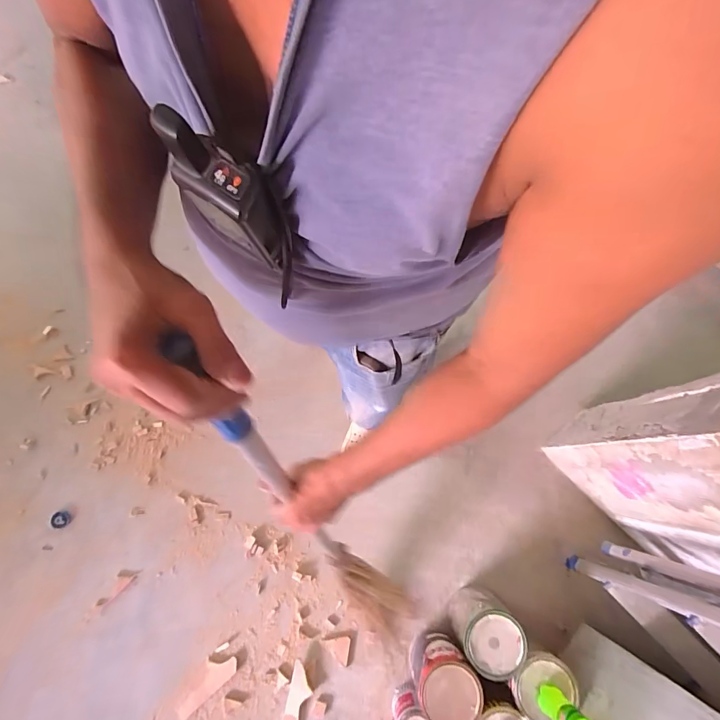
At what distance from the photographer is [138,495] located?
1.22 m

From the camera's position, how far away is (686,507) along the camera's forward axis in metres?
0.89

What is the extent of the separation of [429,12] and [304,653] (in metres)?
1.41

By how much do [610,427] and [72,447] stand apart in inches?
64.96

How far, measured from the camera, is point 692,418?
774 mm

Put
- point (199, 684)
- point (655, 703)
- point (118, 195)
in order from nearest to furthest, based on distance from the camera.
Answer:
point (118, 195) → point (655, 703) → point (199, 684)

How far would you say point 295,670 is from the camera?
1096mm

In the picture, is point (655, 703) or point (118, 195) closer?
point (118, 195)

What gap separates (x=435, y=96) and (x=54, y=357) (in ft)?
5.40

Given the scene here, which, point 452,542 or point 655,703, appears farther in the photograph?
point 452,542

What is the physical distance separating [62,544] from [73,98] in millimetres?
1389

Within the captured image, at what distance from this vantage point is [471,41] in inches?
5.12

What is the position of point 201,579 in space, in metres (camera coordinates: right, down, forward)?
(-0.498, 0.692, 1.168)

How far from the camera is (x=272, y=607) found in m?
1.15

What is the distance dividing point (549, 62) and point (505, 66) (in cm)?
1.4

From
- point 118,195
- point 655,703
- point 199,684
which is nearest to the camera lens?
point 118,195

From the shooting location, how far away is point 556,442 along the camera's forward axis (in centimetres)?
128.7

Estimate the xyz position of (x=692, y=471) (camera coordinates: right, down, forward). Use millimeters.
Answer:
(693, 235, 799)

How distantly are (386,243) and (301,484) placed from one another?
1.143ft

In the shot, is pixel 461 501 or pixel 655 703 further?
pixel 461 501

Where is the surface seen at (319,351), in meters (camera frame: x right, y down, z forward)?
(-0.143, -0.026, 1.358)

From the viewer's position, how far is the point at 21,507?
1163 millimetres

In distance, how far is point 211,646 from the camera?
110.6 centimetres
